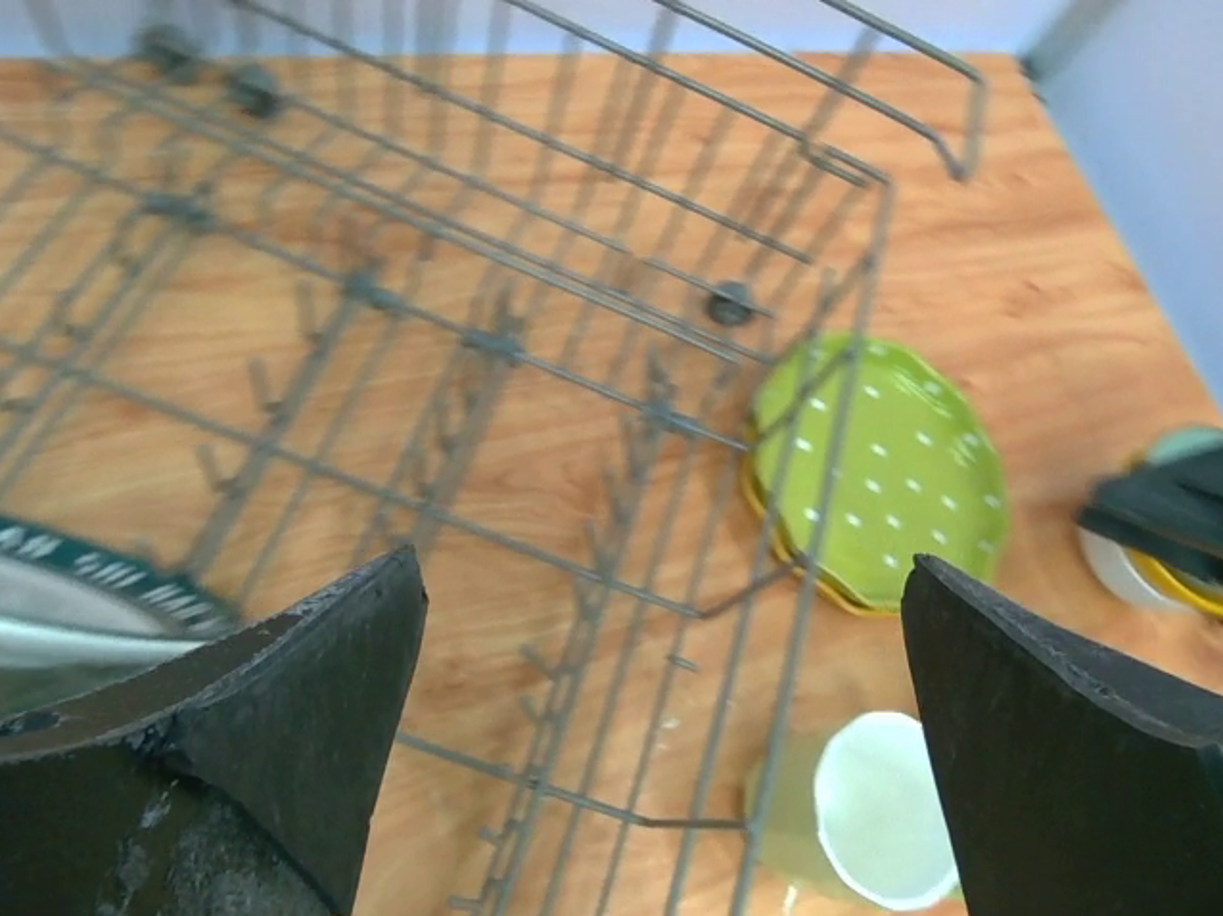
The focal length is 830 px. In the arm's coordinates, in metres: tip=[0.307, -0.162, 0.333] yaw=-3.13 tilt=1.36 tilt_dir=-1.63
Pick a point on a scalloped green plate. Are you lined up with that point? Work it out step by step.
Scalloped green plate: pixel (917, 497)
Going straight down, the gripper lands at: (477, 761)
Error right in the picture ≈ 0.268 m
Error up in the picture ≈ 0.176 m
Picture right, in the arm's axes = (cos(yaw), sin(yaw)) = (cos(-3.13), sin(-3.13)) = (-1.000, -0.012)
Picture up, in the arm's axes = (-sin(yaw), cos(yaw)) = (0.012, -1.000)
Move = error right · picture right + error up · picture up = 0.268 · (-1.000, -0.012) + 0.176 · (0.012, -1.000) = (-0.266, -0.179) m
New position = tip + move = (0.307, -0.162) + (-0.266, -0.179) = (0.041, -0.341) m
Length of the move = √((-0.266)² + (-0.179)²) = 0.321 m
Lined up (within 0.02 m)? 0.321 ≥ 0.02, so no
